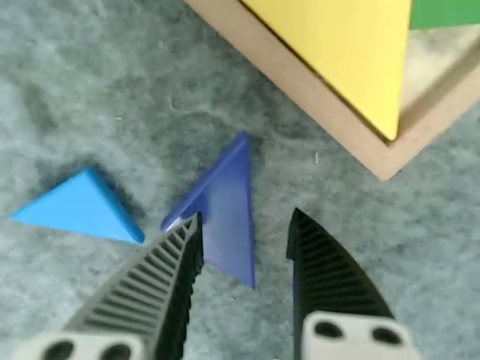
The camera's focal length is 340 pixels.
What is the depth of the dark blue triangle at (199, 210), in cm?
13.4
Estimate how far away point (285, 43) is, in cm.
10.1
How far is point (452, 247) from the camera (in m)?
0.147
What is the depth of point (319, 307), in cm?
8.3
